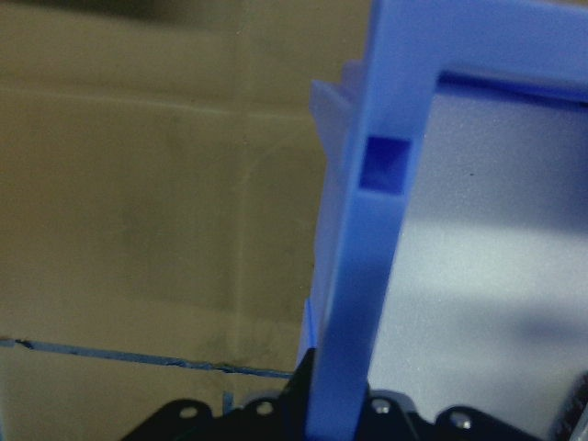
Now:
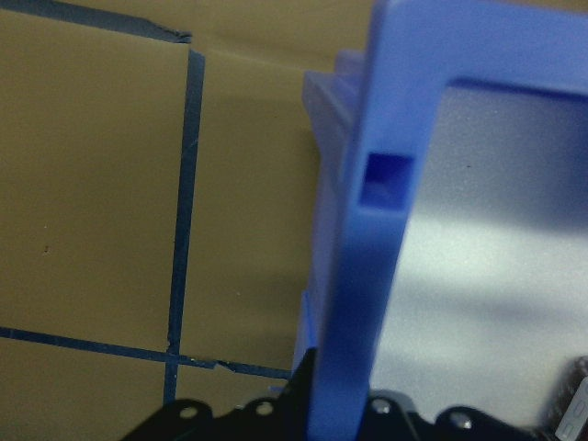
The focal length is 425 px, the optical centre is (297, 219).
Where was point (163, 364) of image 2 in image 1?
out of view
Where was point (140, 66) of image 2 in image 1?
out of view
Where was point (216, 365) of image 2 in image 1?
[13, 344]
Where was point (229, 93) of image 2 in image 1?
out of view
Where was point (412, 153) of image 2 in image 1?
moved
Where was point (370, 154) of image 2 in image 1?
moved
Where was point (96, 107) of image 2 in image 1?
out of view
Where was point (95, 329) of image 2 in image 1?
out of view
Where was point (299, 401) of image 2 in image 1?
on the gripper
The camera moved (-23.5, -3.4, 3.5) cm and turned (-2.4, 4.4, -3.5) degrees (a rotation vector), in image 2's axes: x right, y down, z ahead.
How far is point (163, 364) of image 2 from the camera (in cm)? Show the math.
Same point in image 1: out of view, so can't triangulate
Depth ≈ 34.1 cm
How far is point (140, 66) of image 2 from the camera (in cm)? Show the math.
Same point in image 1: out of view, so can't triangulate
Depth ≈ 25.7 cm
